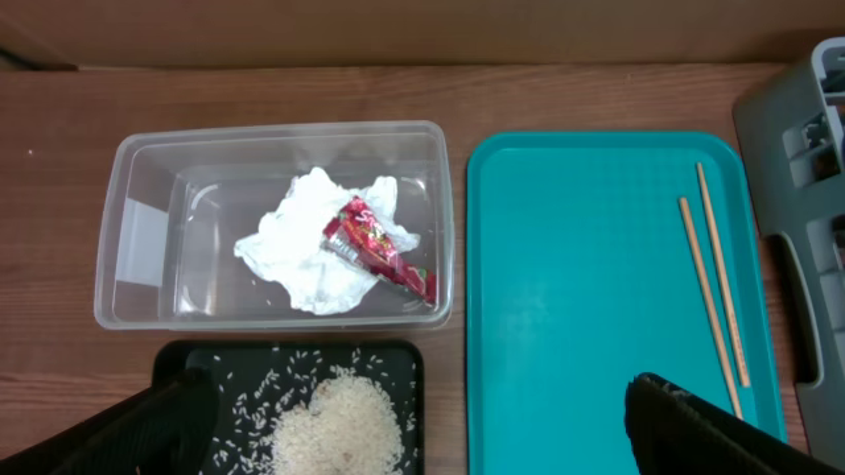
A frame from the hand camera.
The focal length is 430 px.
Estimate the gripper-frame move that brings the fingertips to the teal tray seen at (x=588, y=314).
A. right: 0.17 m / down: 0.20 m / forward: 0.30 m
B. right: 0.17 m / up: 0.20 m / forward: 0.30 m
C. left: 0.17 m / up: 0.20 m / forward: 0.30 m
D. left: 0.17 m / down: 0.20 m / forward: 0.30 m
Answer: A. right: 0.17 m / down: 0.20 m / forward: 0.30 m
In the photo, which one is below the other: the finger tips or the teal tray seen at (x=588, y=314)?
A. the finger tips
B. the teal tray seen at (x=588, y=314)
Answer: A. the finger tips
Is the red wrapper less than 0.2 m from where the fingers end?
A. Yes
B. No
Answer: B. No
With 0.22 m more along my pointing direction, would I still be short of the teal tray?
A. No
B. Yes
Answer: B. Yes
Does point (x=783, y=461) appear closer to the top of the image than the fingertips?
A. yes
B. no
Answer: B. no
